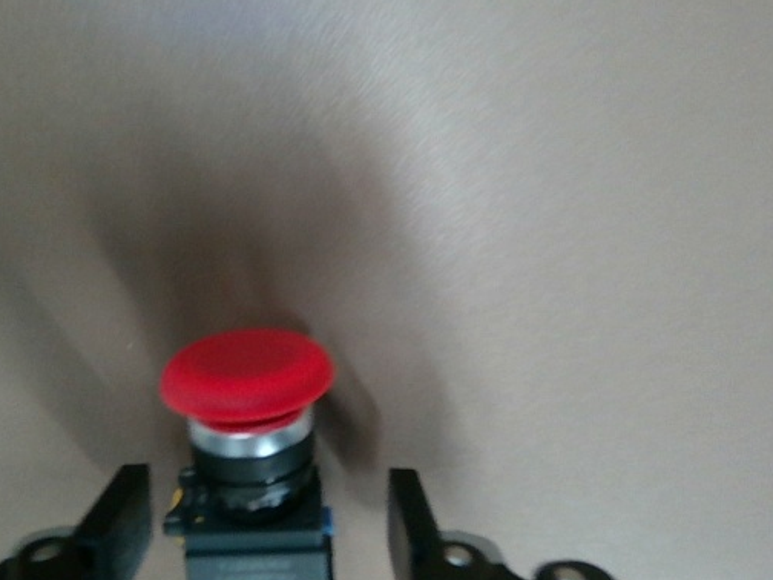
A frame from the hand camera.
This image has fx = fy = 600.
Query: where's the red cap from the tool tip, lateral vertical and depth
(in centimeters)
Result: 0.6 cm to the left, 4.2 cm up and 2.9 cm back
